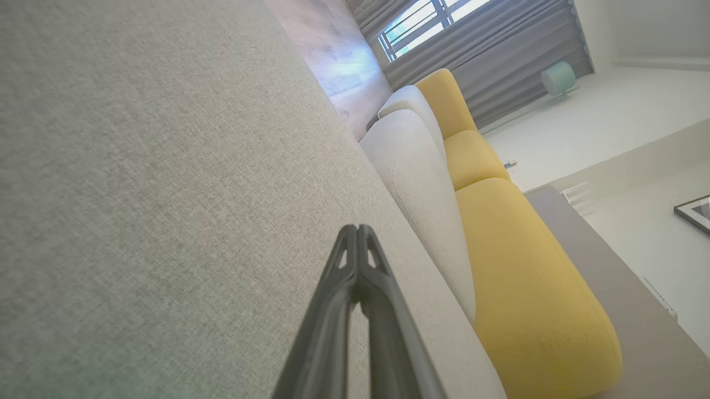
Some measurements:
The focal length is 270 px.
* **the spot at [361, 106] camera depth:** 190 cm.
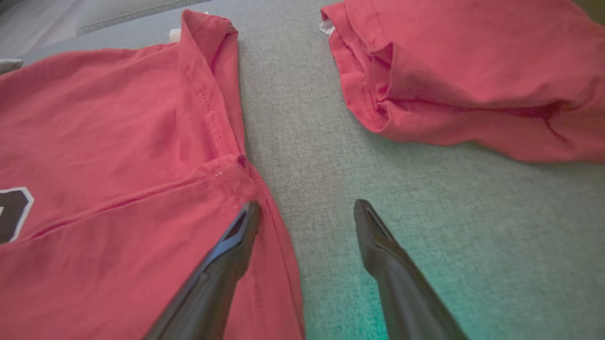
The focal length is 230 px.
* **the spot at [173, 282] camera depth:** 10 cm.
